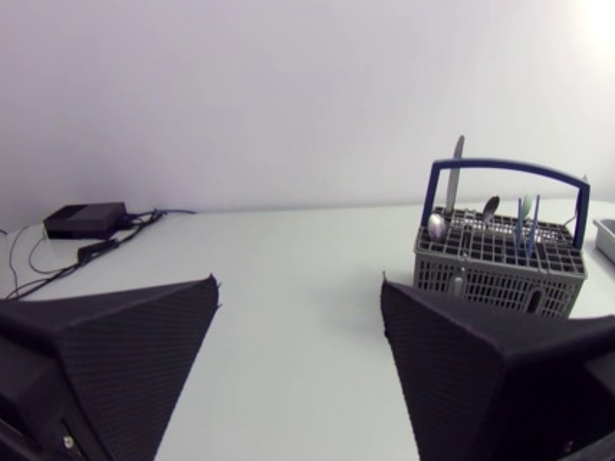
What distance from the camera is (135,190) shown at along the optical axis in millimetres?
804

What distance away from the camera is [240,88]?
686 millimetres

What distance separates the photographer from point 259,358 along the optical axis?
38.2cm

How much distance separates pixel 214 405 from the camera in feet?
1.034

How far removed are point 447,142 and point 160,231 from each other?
2.408 ft

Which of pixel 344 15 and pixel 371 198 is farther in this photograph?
pixel 371 198

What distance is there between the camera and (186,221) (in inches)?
30.57

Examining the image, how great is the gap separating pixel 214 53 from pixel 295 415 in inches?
28.33

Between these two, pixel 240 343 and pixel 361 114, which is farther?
pixel 361 114

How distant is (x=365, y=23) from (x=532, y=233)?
1.848 feet

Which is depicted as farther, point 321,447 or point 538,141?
point 538,141

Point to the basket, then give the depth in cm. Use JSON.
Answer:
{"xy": [497, 263], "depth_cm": 31.4}

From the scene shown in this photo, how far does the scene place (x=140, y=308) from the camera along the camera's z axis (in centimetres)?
6.3

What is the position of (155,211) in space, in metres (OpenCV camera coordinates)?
(-0.400, -0.043, 0.794)

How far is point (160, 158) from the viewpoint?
2.510 ft

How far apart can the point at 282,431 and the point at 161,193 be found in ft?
2.301

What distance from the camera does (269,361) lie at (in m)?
0.378

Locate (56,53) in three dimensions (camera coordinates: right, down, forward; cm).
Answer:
(-73.5, -48.4, 62.5)
